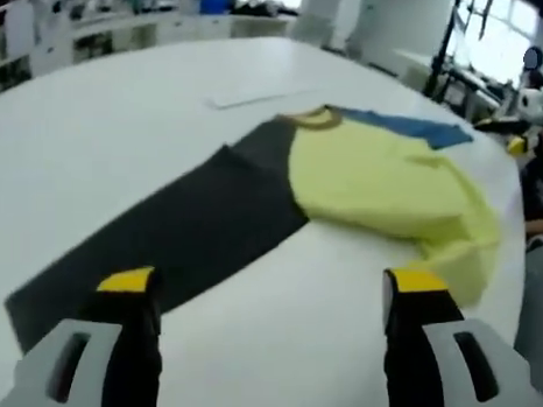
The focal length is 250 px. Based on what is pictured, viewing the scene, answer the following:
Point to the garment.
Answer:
(388,187)

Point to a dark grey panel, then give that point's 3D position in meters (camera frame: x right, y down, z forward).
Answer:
(178,232), at (-0.086, 0.029, 0.219)

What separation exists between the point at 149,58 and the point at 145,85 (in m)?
0.259

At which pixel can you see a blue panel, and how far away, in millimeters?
(411, 127), 461 millimeters

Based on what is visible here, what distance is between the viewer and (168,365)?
0.137 meters

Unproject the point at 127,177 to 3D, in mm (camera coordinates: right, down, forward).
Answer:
(-169, -25, 254)

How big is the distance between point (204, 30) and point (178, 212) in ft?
7.550

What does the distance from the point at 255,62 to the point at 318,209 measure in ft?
1.900

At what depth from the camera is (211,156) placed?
29.9cm

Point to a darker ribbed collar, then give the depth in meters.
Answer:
(316, 117), 0.407 meters

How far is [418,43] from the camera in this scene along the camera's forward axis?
3159 mm

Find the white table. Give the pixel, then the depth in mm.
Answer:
(62, 162), 249 mm

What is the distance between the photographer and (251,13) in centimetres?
215.9

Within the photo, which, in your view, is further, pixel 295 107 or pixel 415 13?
pixel 415 13

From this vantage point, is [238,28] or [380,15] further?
[380,15]

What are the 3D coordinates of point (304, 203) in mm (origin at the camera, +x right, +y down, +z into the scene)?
(34, 0, 254)

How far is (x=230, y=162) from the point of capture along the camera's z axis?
0.296 m

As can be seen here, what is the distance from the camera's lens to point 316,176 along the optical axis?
0.967 ft

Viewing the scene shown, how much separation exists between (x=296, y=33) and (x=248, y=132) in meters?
2.473

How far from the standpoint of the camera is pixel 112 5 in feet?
10.320

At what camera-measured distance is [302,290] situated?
198mm

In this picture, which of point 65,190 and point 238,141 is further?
point 238,141
